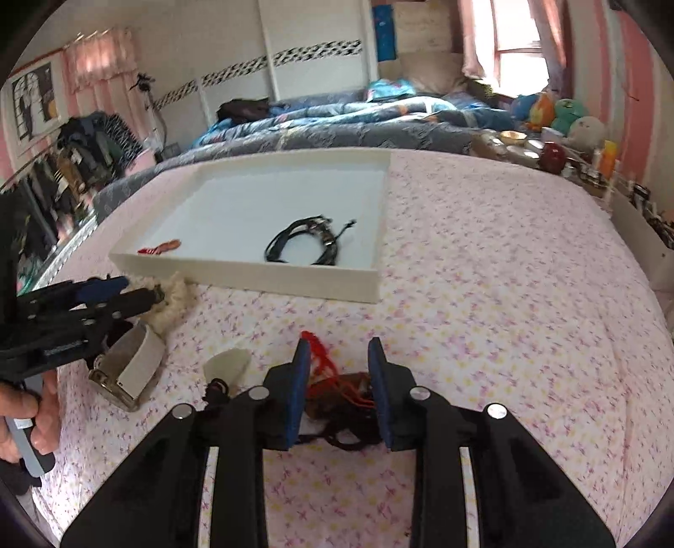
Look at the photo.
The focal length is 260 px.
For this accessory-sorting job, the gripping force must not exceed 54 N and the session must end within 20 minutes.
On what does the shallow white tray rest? On the pink flowered cloth.
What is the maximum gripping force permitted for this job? The maximum permitted gripping force is 54 N.
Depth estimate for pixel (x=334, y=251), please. 21.8 cm
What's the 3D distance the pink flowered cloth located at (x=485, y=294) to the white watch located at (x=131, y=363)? 27.4 cm
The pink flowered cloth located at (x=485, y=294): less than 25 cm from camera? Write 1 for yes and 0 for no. 1
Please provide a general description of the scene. A table covered with a pink flowered cloth stands in a bedroom and holds a shallow white tray and several small accessories. Black gripper jaws appear in the foreground, and a second gripper is held by a hand at the left. A bed with blue bedding, hanging clothes and pink striped walls are visible in the background.
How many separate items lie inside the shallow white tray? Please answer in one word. Two
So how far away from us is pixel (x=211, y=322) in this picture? 19.5 cm
